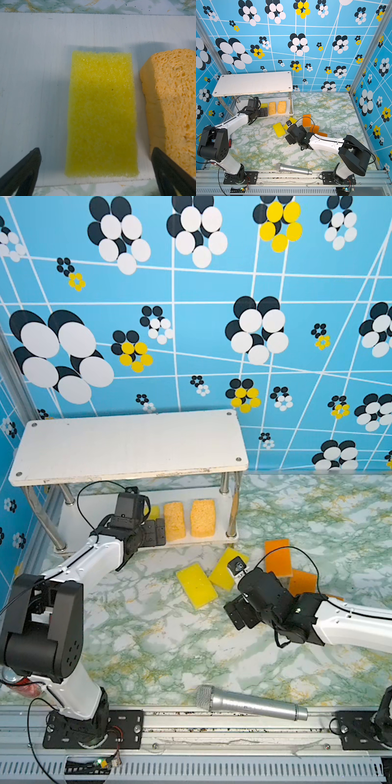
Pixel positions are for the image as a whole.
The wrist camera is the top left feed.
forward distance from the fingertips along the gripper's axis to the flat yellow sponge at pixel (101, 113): 28mm
